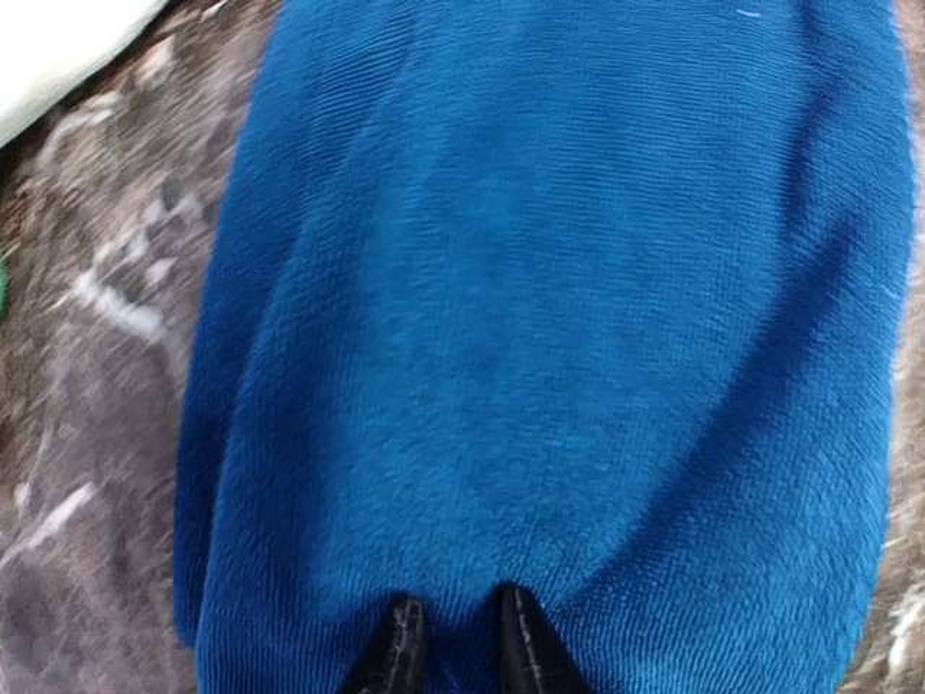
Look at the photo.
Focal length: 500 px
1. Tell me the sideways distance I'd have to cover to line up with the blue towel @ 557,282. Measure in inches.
Right: 0.6 in
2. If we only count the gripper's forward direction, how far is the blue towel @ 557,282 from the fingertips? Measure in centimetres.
1.8 cm
